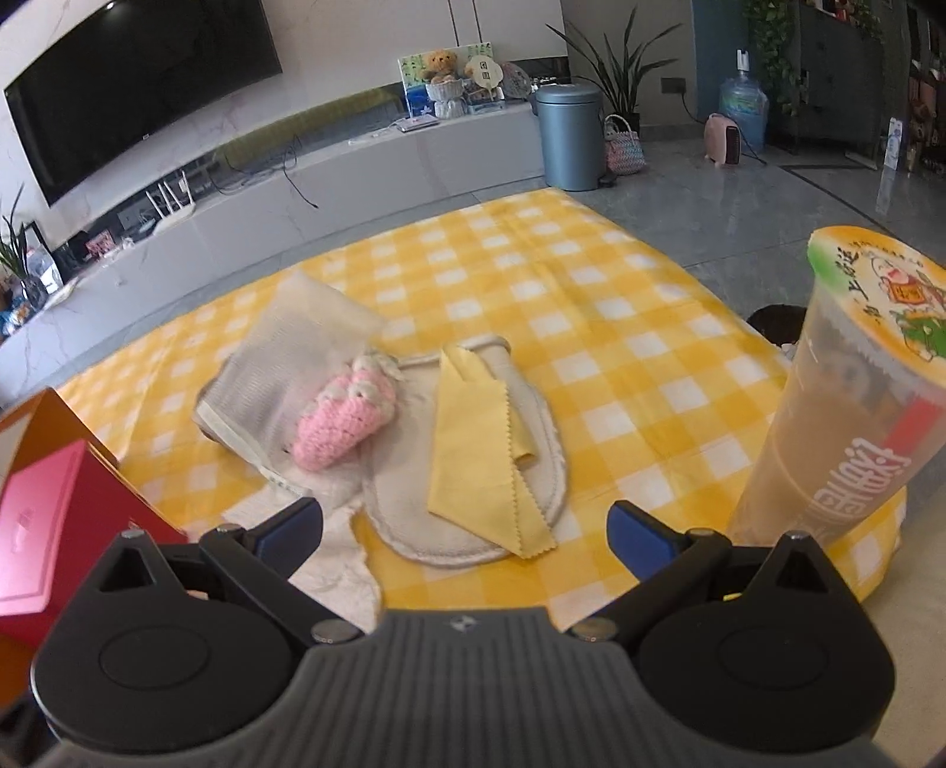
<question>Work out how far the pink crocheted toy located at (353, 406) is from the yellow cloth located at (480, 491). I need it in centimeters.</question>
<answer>9.2 cm</answer>
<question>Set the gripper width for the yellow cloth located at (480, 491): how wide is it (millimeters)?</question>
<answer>64 mm</answer>
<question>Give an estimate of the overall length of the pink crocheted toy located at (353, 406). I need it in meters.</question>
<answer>0.094 m</answer>
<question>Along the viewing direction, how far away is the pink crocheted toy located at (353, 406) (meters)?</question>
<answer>0.263 m</answer>
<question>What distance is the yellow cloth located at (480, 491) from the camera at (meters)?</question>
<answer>0.257 m</answer>
